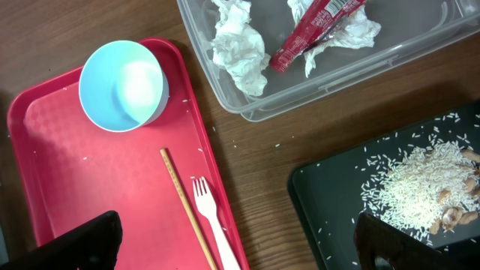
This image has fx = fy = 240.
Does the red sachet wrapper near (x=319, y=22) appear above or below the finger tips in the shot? above
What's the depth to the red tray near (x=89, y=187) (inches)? 14.3 inches
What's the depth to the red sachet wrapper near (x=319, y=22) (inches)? 11.5 inches
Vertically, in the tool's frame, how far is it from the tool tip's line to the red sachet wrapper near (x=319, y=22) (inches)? up: 2.9 inches
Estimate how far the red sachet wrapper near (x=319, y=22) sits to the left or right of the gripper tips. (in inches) right: 3.8 inches
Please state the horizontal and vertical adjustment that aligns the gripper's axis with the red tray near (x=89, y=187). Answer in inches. left: 8.9 inches; down: 6.0 inches
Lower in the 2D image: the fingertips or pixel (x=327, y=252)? pixel (x=327, y=252)
